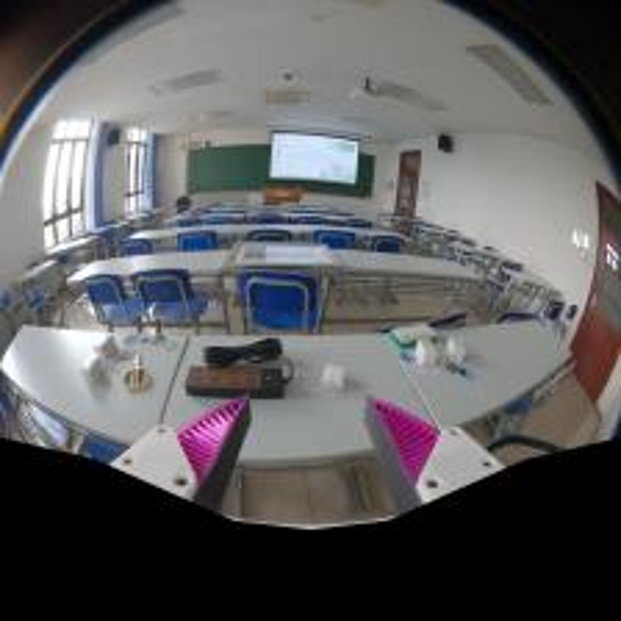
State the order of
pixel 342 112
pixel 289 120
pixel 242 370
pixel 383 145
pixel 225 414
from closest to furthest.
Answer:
pixel 225 414 < pixel 242 370 < pixel 342 112 < pixel 289 120 < pixel 383 145

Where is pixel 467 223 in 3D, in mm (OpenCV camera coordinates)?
(3063, -1693, 3802)

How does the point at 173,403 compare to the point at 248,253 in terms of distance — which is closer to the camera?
the point at 173,403

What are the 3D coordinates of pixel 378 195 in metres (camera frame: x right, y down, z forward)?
(2.118, -3.579, 6.817)

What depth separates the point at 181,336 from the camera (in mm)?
664

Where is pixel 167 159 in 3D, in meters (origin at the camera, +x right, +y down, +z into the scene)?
(-4.123, -4.324, 5.005)

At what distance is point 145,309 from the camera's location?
1.17 meters

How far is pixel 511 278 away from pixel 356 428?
8.762 feet

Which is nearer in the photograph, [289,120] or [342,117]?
[342,117]

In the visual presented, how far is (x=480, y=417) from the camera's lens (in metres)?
0.47

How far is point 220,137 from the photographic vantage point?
16.779 feet

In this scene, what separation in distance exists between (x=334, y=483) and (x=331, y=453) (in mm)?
809

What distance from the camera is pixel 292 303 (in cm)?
116.1

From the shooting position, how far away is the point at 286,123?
497.2 centimetres

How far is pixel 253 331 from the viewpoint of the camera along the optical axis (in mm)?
1333

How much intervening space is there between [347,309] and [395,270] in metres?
1.19

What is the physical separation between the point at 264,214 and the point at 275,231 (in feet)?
3.23

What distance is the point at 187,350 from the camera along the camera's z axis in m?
0.61

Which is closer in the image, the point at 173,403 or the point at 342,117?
the point at 173,403

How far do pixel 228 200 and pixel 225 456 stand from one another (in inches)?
280.03

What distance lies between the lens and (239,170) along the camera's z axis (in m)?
5.72

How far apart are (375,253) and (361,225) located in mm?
1422

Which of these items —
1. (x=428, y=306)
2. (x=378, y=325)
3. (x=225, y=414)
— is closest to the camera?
(x=225, y=414)
